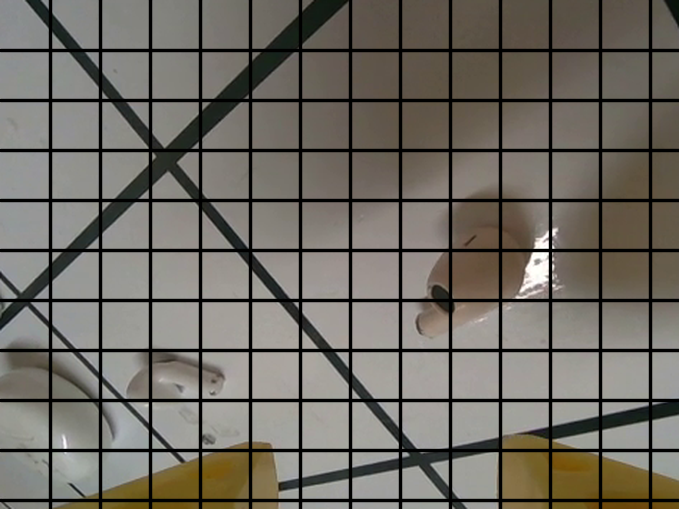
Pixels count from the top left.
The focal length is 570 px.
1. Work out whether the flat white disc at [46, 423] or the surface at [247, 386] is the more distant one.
The flat white disc at [46, 423].
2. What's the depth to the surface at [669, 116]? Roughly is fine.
8 centimetres.
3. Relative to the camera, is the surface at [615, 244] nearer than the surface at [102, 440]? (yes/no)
Yes.
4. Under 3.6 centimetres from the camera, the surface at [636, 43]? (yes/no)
No.
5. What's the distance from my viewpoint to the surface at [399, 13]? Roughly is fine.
9 centimetres.
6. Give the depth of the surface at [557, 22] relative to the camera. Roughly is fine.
8 centimetres.
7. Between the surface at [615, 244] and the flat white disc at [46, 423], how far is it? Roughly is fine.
19 centimetres.
